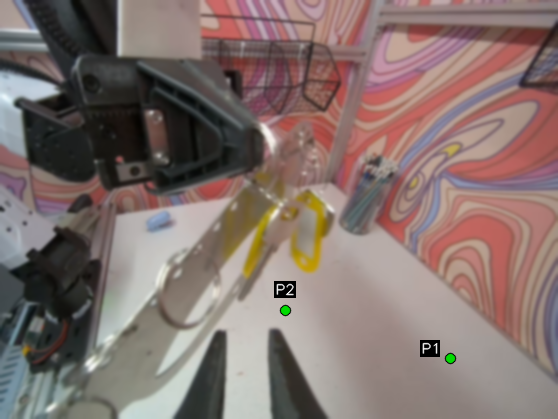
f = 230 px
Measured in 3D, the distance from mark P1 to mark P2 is two hundred eighty-four millimetres.
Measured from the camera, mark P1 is four hundred fifty-one millimetres away.
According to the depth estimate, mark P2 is four hundred fifty-eight millimetres from the camera.
